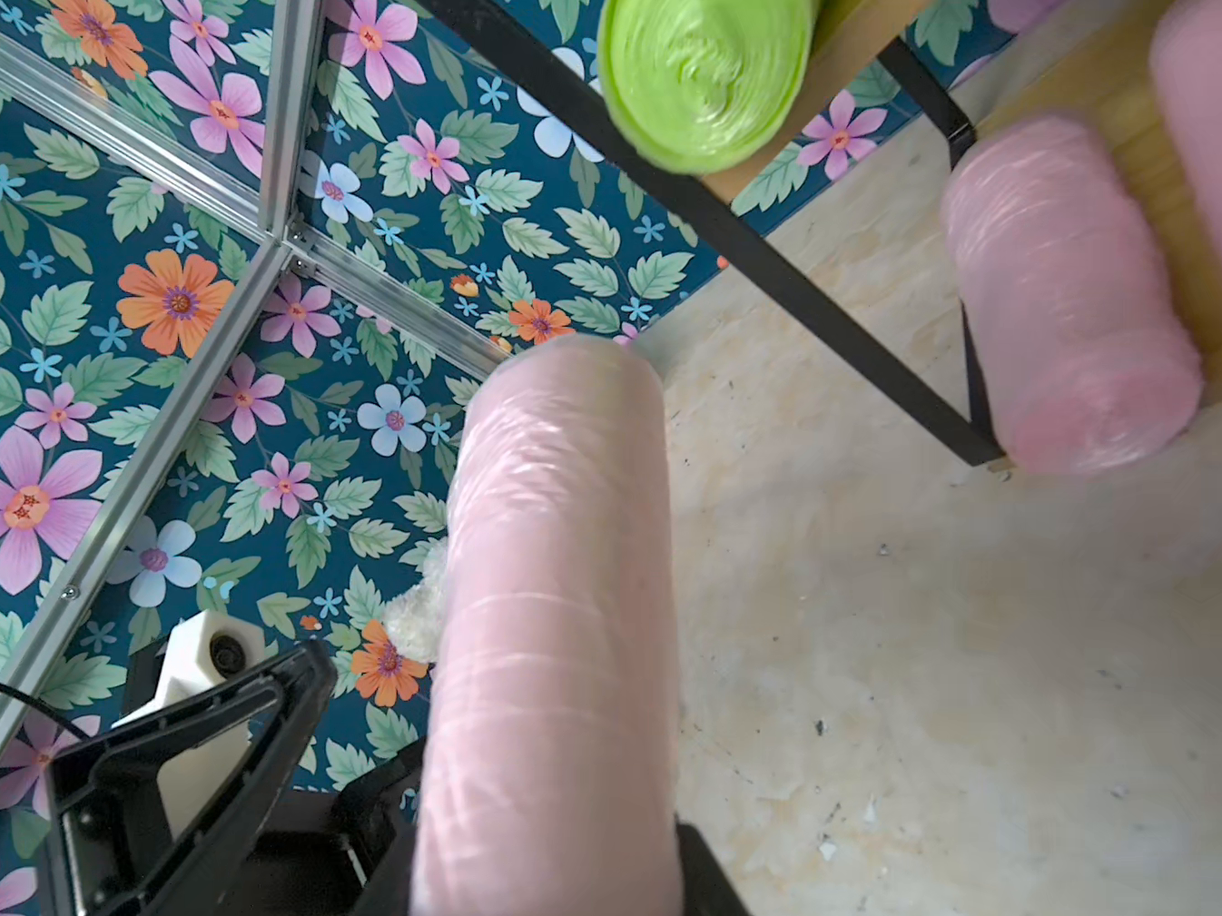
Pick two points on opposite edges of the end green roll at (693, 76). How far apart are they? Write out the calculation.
Real size ~ 4.5 cm
Endpoints: (601, 76), (803, 76)
Apparent size = 803 - 601 = 202 px
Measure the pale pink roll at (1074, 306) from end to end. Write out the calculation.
Real size ~ 13.3 cm
Endpoints: (1027, 122), (1115, 465)
Apparent size = sqrt((1115 - 1027)**2 + (465 - 122)**2) = 354 px
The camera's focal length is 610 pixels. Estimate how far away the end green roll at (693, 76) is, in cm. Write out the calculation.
Depth = focal length * real size / apparent size = 610 * 4.5 / 202 = 13.6 cm
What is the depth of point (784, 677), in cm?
29.6
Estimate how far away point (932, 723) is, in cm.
22.9
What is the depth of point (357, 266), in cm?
74.5
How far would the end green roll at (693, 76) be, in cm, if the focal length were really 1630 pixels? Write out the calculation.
Depth = focal length * real size / apparent size = 1630 * 4.5 / 202 = 36.3 cm
